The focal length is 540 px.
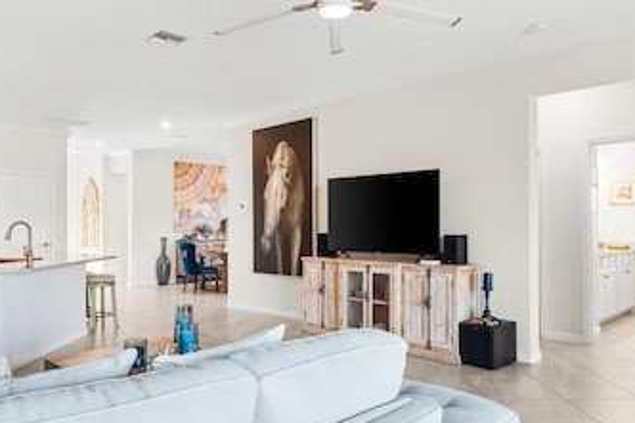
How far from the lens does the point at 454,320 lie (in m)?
4.65

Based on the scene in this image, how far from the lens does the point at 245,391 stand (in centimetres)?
118

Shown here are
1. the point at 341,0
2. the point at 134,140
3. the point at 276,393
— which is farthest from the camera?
the point at 134,140

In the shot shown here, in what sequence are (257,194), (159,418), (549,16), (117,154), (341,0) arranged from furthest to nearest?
(117,154) → (257,194) → (549,16) → (341,0) → (159,418)

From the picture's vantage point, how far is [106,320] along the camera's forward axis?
270 inches

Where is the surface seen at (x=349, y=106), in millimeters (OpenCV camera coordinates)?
(364, -1182, 6142)

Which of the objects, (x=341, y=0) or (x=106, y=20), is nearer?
(x=341, y=0)

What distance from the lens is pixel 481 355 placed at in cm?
441

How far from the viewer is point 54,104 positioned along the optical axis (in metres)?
6.53

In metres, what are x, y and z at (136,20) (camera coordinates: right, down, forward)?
(-1.30, -1.37, 3.94)

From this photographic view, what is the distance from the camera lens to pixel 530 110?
15.2 feet

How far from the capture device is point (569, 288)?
5531mm

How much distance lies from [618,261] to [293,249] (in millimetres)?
3998

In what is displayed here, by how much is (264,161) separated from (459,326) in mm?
3632

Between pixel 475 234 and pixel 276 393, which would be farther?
pixel 475 234

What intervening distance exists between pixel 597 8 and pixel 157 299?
7321 mm

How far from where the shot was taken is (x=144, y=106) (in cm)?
670

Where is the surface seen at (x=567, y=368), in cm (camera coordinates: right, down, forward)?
(207, 131, 441)

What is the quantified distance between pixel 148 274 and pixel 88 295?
383 cm

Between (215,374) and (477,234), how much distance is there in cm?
416

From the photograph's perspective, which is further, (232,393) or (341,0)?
(341,0)

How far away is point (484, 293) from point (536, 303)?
0.44 meters

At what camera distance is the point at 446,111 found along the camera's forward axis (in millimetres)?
5227
